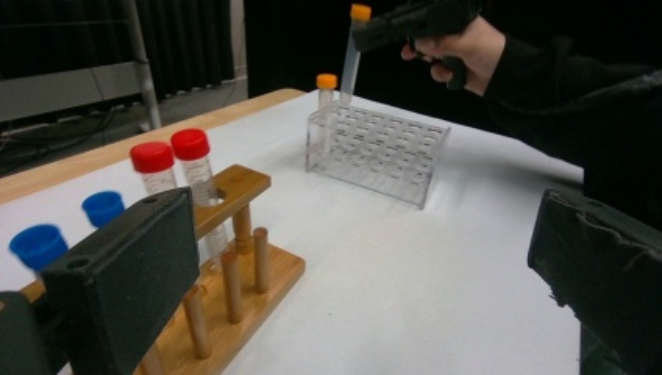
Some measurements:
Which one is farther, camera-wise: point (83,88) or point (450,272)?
Point (83,88).
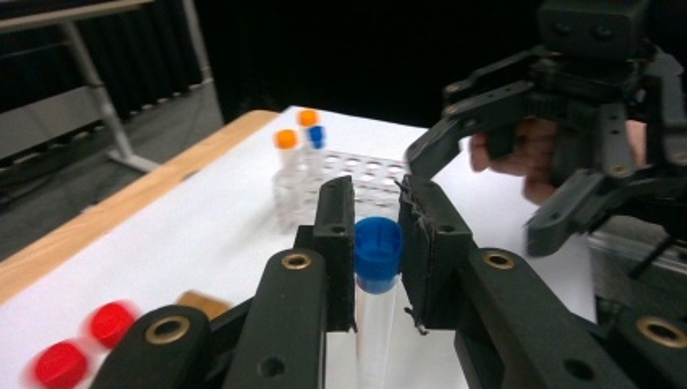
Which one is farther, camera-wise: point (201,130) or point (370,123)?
Point (201,130).
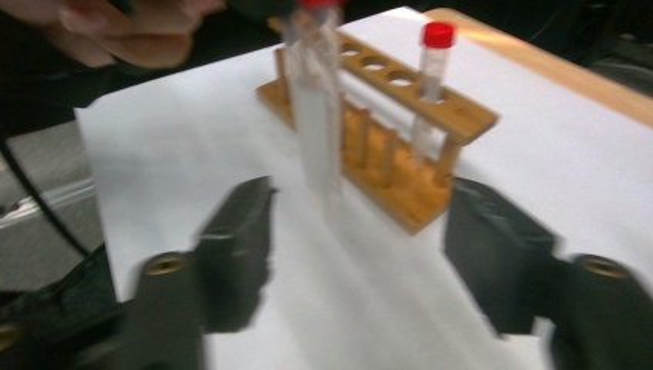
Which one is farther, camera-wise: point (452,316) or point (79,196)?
Point (79,196).
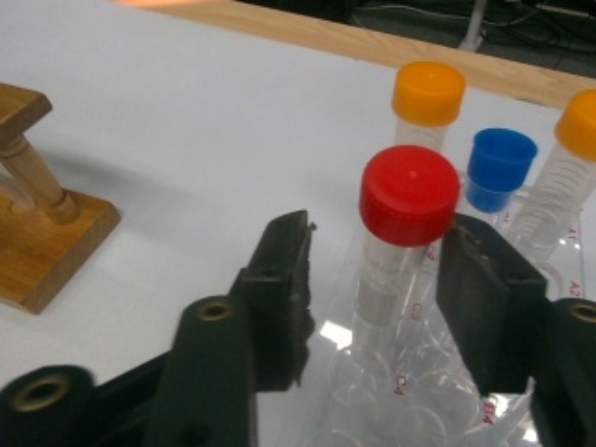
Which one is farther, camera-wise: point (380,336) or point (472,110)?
Point (472,110).
